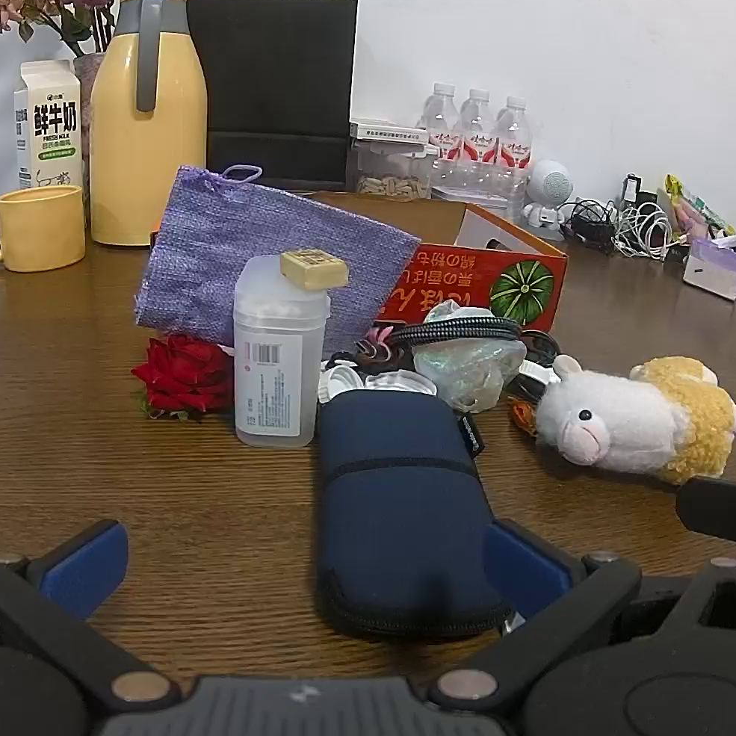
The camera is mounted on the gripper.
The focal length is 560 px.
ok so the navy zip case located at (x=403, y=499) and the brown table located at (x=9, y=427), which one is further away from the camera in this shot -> The brown table
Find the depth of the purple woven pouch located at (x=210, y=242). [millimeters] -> About 277 millimeters
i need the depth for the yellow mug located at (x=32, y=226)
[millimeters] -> About 495 millimeters
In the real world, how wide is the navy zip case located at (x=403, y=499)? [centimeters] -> About 7.0 centimeters
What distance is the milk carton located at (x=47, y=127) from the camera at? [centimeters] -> About 58.7 centimeters
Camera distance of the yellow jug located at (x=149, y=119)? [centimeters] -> About 52.9 centimeters
